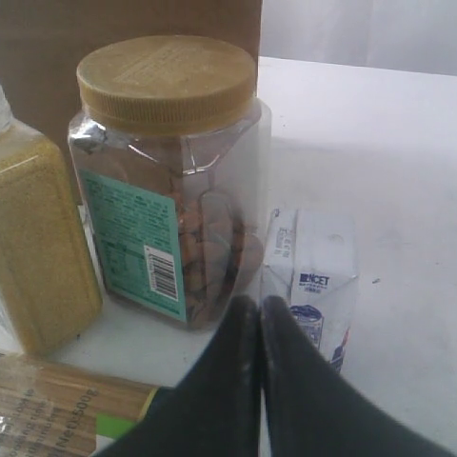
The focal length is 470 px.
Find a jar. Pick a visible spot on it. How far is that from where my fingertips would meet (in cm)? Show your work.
Where the fingertips would meet: at (255, 339), depth ≈ 12.0 cm
Jar: at (168, 137), depth ≈ 23.5 cm
Ahead = object depth − fingertip depth = 23.5 − 12.0 = 11.5 cm
Right of the fingertips ≈ -4.2 cm
Down from the fingertips ≈ -6.9 cm
Straight-line distance = √(ahead² + right² + down²) = √(11.5² + (-4.2)² + (-6.9)²) = 14.1 cm
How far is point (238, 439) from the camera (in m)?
0.06
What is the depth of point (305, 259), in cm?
22.7
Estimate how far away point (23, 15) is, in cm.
31.1
